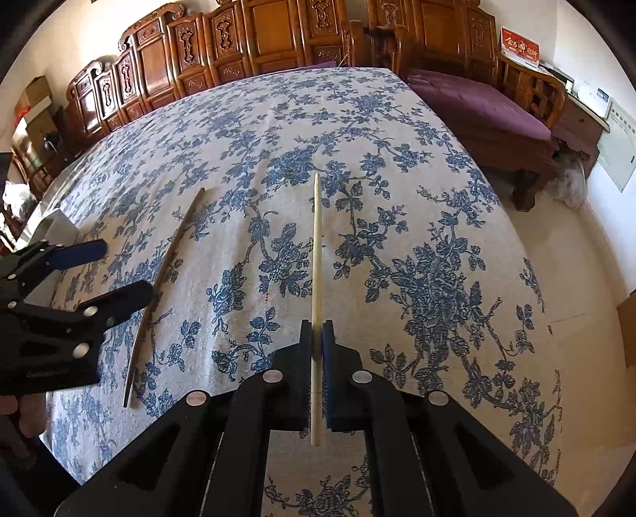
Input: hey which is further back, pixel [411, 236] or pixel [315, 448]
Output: pixel [411, 236]
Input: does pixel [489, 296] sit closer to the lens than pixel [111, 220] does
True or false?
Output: true
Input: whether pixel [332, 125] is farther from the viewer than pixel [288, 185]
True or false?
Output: true
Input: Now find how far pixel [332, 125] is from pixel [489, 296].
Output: around 25.4 centimeters
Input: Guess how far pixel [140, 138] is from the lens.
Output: around 38.1 centimeters
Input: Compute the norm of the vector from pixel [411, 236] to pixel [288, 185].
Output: around 11.4 centimeters
